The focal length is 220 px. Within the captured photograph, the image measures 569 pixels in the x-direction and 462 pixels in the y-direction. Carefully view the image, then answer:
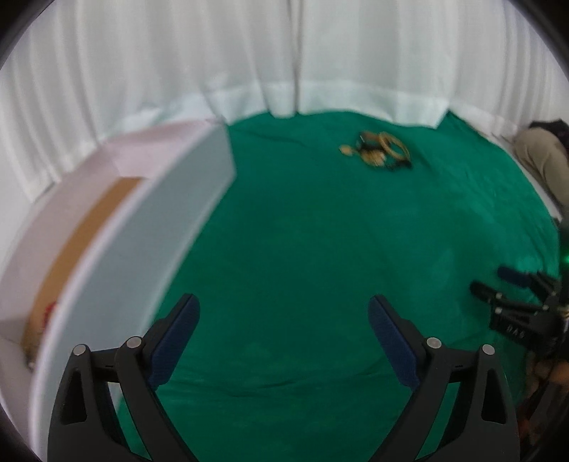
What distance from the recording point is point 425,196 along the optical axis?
0.277 metres

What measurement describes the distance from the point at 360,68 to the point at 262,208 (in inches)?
17.33

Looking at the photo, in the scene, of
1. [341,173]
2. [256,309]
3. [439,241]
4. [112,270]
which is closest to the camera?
[112,270]

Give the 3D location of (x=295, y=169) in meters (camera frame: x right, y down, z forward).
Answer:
(0.018, -0.095, 0.333)

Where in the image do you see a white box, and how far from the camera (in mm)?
[149, 228], 163 mm

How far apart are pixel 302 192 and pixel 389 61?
433 mm

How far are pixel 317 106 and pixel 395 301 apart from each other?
18.71 inches

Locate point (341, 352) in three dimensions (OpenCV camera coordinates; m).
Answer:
(0.047, 0.101, 0.157)

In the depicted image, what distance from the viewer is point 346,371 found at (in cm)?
14.5

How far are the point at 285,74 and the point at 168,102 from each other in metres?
0.317

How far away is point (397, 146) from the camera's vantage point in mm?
345

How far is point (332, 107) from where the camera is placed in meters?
0.480

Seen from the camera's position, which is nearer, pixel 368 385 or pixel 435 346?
pixel 435 346

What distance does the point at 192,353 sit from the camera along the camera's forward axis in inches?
6.25

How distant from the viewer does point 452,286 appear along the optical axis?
0.187 meters

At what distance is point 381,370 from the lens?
0.142 m

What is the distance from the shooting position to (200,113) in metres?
0.498

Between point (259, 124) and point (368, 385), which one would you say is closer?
point (368, 385)
